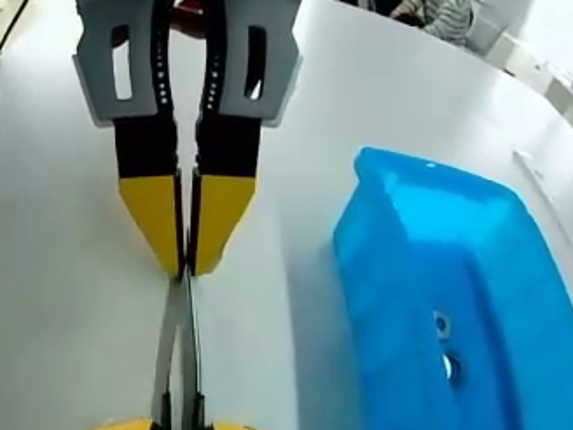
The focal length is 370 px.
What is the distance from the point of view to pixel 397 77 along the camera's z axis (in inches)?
16.16

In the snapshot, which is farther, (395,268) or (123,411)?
(395,268)

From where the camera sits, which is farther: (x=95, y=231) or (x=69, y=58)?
(x=69, y=58)

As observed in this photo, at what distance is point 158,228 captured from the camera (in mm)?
133

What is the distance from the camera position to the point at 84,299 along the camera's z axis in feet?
0.43

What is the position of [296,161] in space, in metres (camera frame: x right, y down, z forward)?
(0.007, -0.033, 0.231)

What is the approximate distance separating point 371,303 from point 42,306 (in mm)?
134

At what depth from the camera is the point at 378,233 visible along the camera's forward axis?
14.5 centimetres

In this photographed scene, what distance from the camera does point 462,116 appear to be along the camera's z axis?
1.308 ft

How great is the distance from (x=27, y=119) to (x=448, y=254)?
28.2 cm

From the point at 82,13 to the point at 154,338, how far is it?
0.12m

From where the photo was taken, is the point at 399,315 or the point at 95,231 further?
the point at 95,231

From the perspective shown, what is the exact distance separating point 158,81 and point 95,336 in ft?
0.32

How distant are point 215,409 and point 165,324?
4.0 cm

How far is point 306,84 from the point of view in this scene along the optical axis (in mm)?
317

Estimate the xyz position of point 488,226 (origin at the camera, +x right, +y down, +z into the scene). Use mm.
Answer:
(127, 3, 206)

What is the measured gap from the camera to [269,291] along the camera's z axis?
0.16 m

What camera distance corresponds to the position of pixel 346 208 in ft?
0.58

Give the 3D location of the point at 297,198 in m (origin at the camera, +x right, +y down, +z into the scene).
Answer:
(0.007, -0.009, 0.208)

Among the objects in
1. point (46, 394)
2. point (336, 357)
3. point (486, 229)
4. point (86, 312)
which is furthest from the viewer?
point (486, 229)

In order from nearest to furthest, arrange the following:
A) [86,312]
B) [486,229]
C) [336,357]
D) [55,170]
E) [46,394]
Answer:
1. [46,394]
2. [86,312]
3. [336,357]
4. [55,170]
5. [486,229]

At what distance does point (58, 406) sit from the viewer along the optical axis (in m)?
0.10

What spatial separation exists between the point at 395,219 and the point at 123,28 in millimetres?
117
